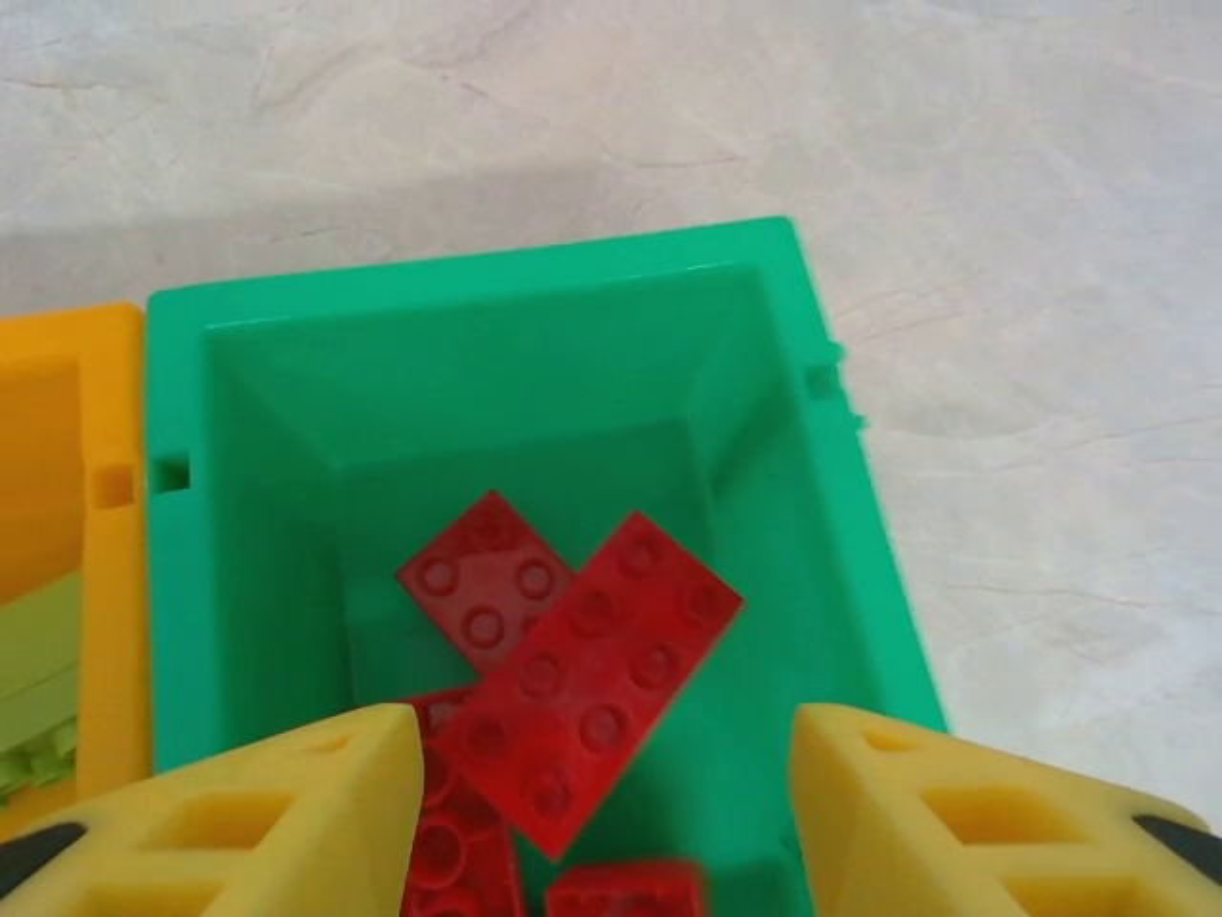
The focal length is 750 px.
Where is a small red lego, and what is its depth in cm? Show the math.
Location: (652, 887)
Edges: (550, 888), (703, 888)
Size in the image = 703 − 550 = 153 px
Physical size ≈ 3.1 cm
Depth = focal length × physical size ÷ size in the image = 750 × 3.1 ÷ 153 = 15.2 cm
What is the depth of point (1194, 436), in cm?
22.1
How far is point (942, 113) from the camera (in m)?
0.25
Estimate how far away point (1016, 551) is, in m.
0.21
